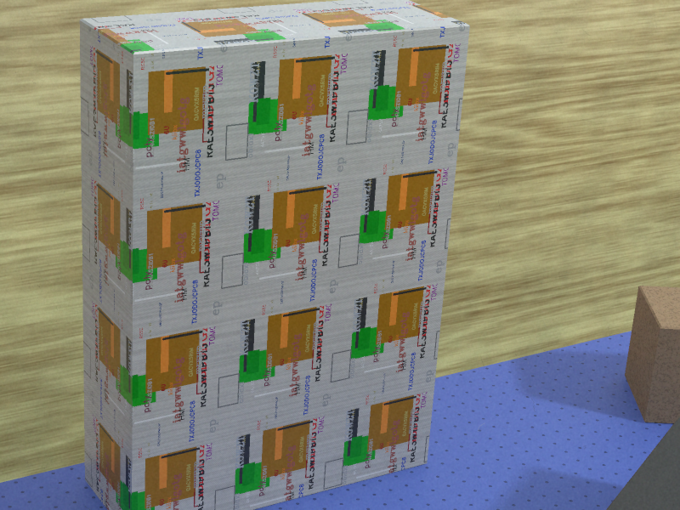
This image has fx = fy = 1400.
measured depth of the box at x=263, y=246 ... 612 millimetres
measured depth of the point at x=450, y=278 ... 1208 millimetres
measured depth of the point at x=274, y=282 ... 622 millimetres
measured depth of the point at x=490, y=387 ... 796 millimetres
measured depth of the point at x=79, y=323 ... 1031 millimetres
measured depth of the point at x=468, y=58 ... 1131 millimetres
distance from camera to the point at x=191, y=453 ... 634 millimetres
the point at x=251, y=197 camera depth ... 600 millimetres
